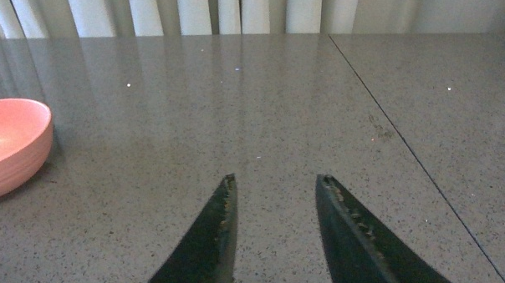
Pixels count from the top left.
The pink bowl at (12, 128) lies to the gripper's left.
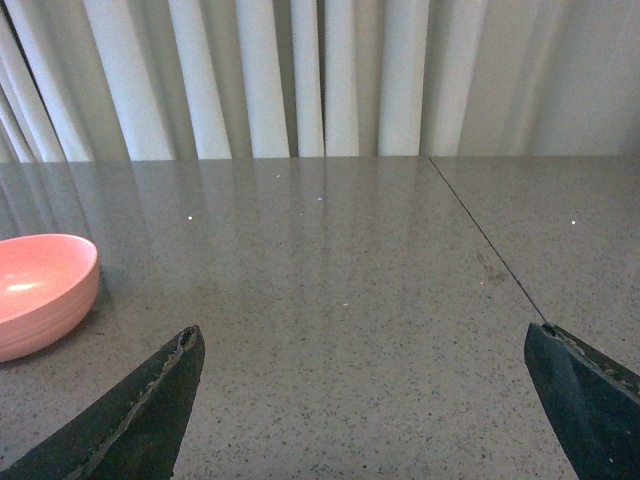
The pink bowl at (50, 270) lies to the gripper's left.
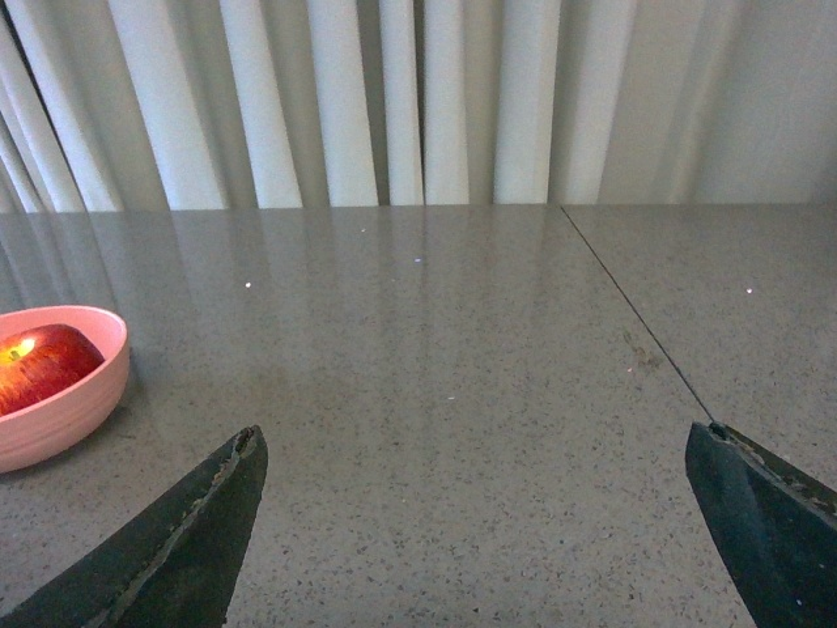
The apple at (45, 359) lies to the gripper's left.
